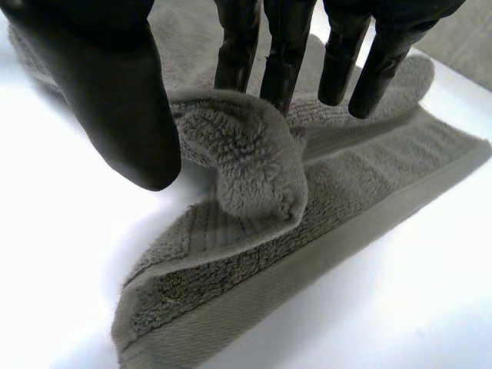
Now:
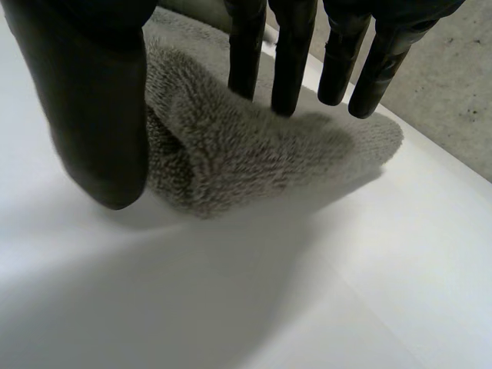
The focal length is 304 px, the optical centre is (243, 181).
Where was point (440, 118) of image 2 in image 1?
out of view
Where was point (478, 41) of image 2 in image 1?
out of view
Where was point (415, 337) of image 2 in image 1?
out of view
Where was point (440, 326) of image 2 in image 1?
out of view
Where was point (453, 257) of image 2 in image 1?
out of view
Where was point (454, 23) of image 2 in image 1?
out of view
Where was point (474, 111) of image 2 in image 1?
out of view
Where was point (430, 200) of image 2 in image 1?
out of view
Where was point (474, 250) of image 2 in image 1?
out of view
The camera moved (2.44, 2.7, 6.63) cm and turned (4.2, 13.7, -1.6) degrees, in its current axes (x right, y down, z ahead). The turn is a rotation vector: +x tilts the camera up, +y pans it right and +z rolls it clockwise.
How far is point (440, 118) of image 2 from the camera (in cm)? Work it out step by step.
Match in image 1: out of view, so can't triangulate
Estimated depth ≈ 56.0 cm
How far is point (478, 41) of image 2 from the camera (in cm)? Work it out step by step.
Match in image 1: out of view, so can't triangulate
Estimated depth ≈ 50.9 cm
